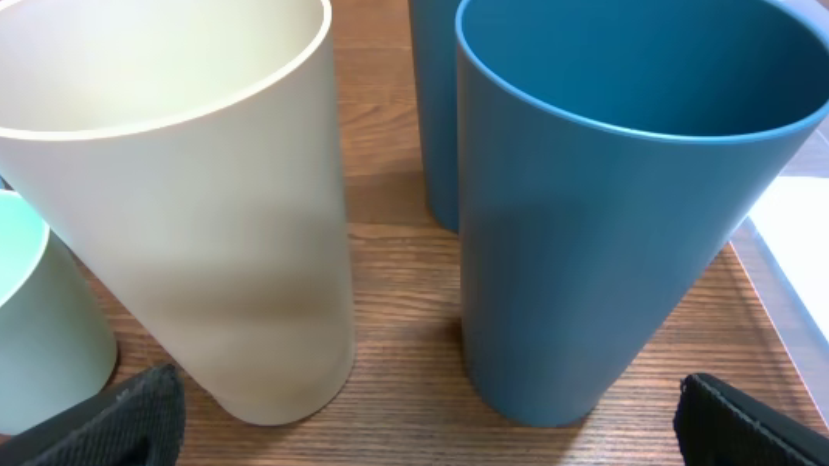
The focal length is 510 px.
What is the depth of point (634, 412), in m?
0.222
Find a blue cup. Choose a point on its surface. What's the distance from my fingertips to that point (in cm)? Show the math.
Where the fingertips would meet: pixel (430, 390), depth ≈ 9.5 cm
Blue cup: pixel (651, 84), depth ≈ 16.8 cm
Ahead = object depth - fingertip depth = 16.8 - 9.5 = 7.3 cm
Right of the fingertips ≈ 7.3 cm
Down from the fingertips ≈ -7.7 cm
Straight-line distance = √(ahead² + right² + down²) = √(7.3² + 7.3² + (-7.7)²) = 12.9 cm
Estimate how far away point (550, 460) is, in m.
0.208
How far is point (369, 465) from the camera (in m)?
0.207
